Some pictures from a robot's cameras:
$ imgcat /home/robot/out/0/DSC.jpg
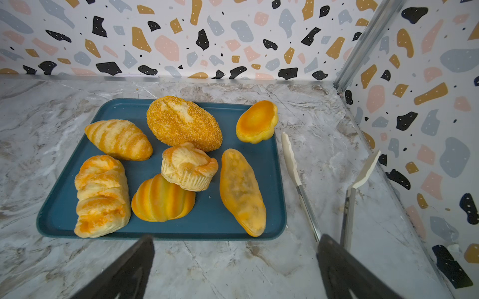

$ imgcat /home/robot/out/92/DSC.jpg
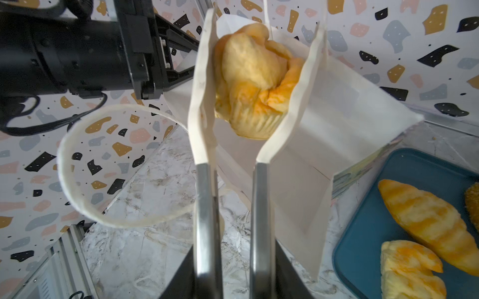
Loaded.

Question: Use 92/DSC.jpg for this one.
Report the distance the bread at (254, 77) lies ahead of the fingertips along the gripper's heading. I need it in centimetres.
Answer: 4.7 cm.

